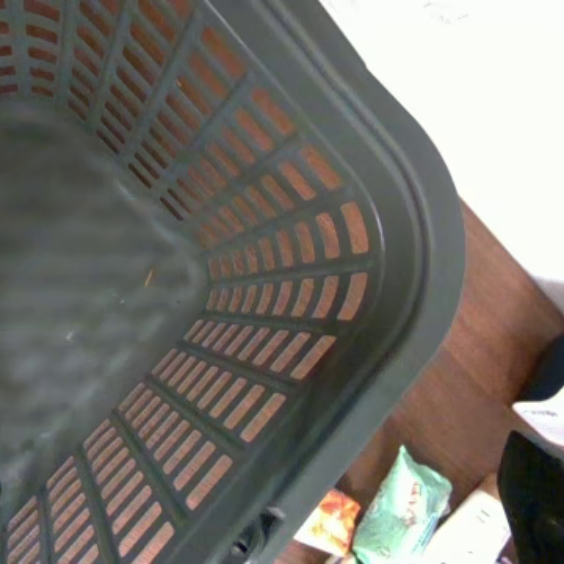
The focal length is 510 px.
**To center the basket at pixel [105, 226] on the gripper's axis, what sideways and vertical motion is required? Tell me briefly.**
Move the gripper 12.1 cm left and 6.9 cm down.

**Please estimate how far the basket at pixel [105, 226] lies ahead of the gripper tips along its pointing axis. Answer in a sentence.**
For the fingertips to be even with the basket at pixel [105, 226], the arm must advance 32.5 cm.

